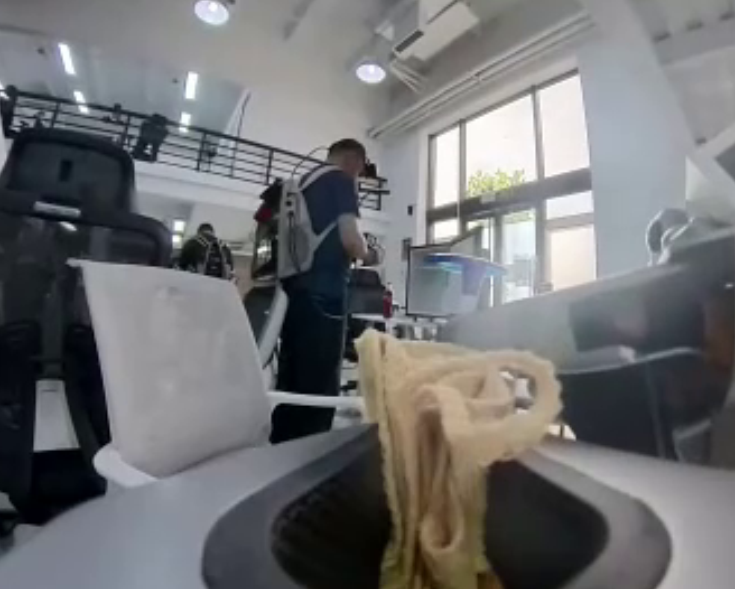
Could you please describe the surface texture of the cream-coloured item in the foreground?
It looks soft and crumpled, with folds and a slightly bumpy edge.
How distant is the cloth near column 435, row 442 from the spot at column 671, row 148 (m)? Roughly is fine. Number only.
4.3
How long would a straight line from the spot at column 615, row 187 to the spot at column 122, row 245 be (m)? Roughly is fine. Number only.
4.3
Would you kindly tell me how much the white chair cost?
I can't tell its price from the photo.
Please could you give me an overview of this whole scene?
This is a bright, high-ceilinged indoor workspace with chairs, desks and large windows. A person wearing a pale backpack stands facing away from the camera, and another person is visible further back. In the foreground, a crumpled cream-coloured item is held up close to the camera.
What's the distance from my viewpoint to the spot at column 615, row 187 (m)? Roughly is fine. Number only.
3.1
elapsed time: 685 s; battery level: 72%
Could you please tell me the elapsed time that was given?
The elapsed time given is 685 s.
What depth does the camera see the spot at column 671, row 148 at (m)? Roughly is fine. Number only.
2.5
